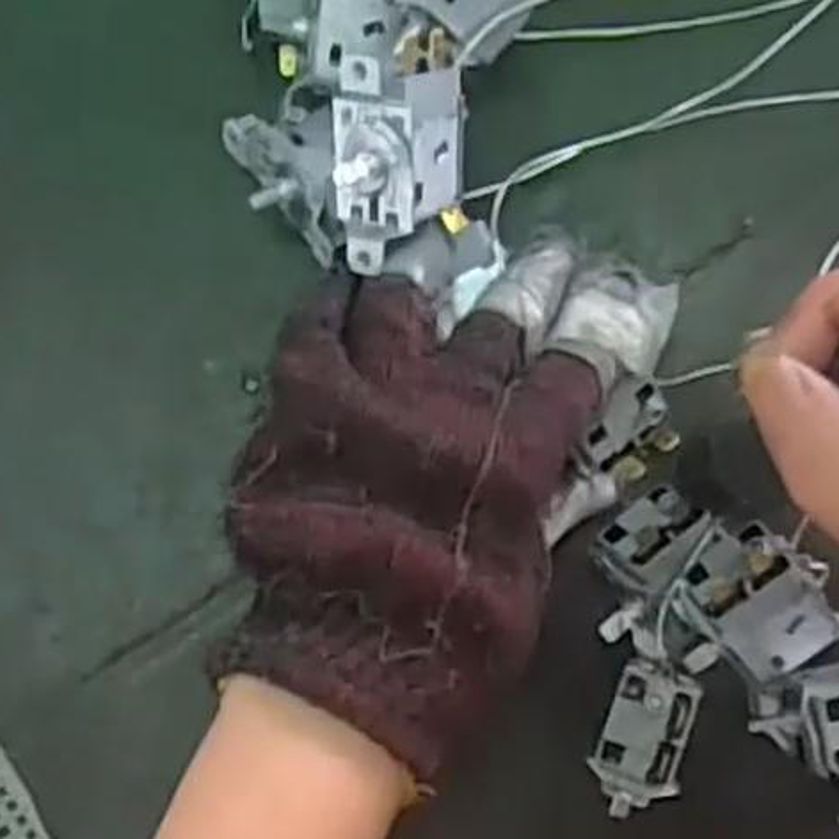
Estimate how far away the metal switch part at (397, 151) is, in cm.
37.3
